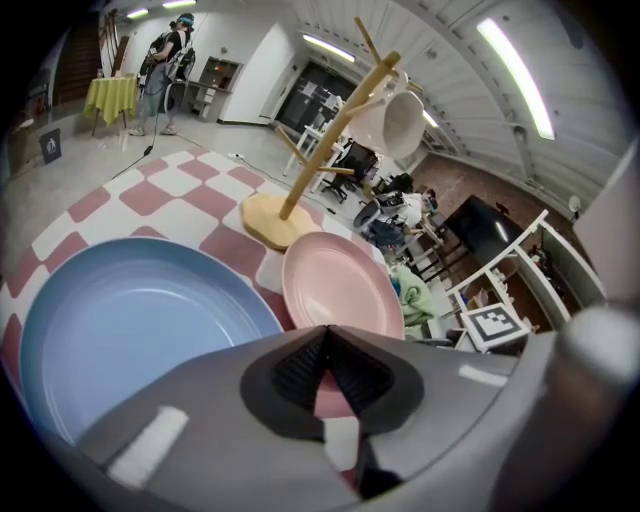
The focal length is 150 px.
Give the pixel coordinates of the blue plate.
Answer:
(131, 325)

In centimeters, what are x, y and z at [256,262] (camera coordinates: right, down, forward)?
(-9.5, 1.2, 20.5)

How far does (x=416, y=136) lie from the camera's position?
0.579 feet

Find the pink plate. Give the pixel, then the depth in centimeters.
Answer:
[340,285], 27.7 centimeters

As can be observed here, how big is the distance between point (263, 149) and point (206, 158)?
2.774 metres

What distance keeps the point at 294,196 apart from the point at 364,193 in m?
4.348

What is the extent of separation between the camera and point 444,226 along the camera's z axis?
2222mm

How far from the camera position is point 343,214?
2.364m

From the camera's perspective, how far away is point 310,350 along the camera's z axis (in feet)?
0.277

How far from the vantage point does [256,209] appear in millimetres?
257

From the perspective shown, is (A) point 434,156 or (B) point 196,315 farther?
(A) point 434,156

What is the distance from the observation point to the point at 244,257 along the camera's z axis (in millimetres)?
198

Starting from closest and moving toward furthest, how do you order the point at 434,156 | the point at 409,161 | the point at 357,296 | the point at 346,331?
1. the point at 346,331
2. the point at 357,296
3. the point at 434,156
4. the point at 409,161

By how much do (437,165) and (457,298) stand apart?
4010mm

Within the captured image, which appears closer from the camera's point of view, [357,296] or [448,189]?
[357,296]

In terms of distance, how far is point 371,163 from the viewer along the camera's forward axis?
2497 millimetres

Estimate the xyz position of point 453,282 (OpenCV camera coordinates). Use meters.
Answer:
(2.070, 0.450, 1.926)

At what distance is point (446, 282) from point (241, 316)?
2.854 m

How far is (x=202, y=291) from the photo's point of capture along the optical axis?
12.8cm
